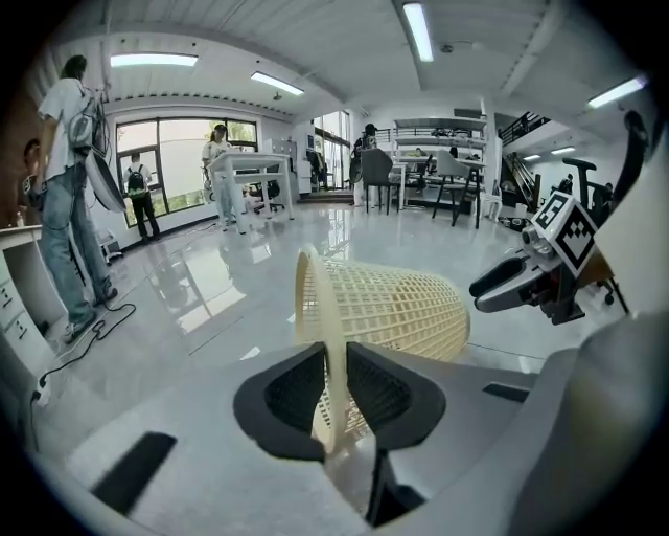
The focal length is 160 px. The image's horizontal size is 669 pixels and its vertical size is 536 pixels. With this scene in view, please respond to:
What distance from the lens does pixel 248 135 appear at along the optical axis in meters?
3.342

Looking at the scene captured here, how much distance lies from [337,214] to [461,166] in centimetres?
162.1

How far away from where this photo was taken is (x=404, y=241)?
40.23 inches

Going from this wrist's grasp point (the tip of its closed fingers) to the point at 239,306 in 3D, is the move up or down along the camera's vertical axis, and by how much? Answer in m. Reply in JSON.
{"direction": "down", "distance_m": 0.086}

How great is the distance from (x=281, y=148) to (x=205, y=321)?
4788 millimetres

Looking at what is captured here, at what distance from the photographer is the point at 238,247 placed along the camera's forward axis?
1.071 metres

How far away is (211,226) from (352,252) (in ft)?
8.260

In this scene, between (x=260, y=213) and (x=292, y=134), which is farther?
(x=292, y=134)

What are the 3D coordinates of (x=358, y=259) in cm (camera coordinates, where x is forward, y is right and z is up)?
(78.5, 12.0, 3.3)

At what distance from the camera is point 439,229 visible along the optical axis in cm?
130.3

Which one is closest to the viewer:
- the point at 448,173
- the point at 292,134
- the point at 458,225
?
the point at 448,173

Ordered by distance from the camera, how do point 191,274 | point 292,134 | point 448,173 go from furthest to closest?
point 292,134 > point 448,173 > point 191,274

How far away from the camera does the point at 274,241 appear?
1.142 meters

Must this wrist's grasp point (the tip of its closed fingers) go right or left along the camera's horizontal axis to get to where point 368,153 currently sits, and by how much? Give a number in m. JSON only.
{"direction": "right", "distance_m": 0.410}

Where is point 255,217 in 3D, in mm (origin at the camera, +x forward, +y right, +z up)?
(2509, -1359, 839)

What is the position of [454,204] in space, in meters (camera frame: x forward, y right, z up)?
(1.786, 1.649, 0.839)

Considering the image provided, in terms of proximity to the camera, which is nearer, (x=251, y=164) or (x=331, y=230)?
(x=331, y=230)

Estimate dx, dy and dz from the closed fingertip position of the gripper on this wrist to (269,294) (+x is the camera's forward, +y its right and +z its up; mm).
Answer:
(437, -245, -53)

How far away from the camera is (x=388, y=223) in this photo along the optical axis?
1.526 metres

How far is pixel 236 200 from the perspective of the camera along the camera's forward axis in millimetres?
1286

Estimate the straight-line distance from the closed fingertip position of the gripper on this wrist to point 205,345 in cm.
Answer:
45.1

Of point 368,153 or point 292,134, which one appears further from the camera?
point 292,134

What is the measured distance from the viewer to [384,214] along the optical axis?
81.07 inches

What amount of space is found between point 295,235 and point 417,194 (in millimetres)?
2946

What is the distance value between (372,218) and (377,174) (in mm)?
571

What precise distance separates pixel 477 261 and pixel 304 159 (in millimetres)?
5429

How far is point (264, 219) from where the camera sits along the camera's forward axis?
2223 millimetres
